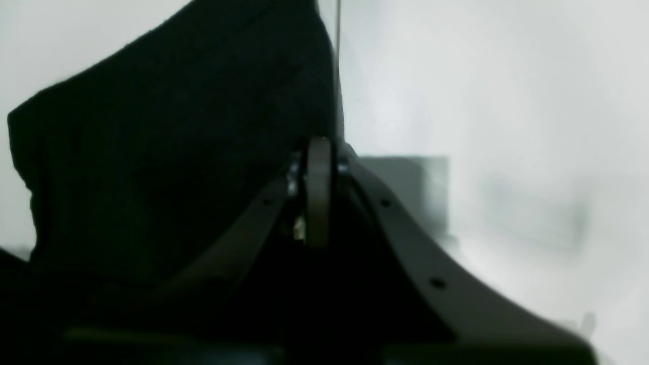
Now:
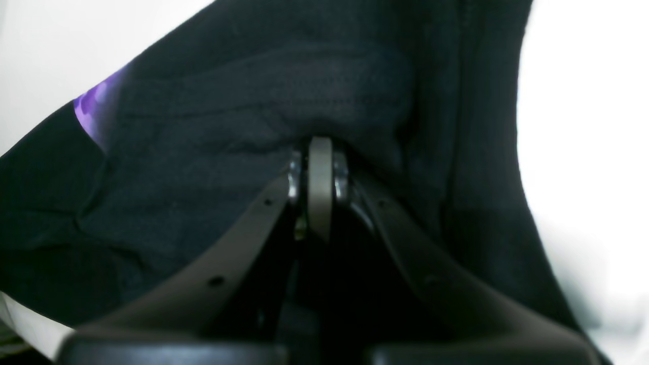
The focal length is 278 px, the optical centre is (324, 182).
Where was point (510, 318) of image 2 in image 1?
on the gripper
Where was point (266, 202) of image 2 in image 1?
on the gripper
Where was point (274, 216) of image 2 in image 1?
on the gripper
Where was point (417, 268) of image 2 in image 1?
on the gripper
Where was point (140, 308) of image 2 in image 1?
on the gripper
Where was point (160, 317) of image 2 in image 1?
on the gripper
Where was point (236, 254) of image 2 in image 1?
on the gripper
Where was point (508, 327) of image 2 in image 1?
on the gripper
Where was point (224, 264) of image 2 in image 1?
on the gripper
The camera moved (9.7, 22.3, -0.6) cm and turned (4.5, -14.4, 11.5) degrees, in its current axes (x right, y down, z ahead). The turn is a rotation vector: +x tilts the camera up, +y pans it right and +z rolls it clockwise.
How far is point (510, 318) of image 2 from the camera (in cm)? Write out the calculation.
In image 1: it moves with the camera, so can't triangulate
Depth ≈ 4.9 cm
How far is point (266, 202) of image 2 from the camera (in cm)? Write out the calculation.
In image 1: it moves with the camera, so can't triangulate
Depth ≈ 8.7 cm
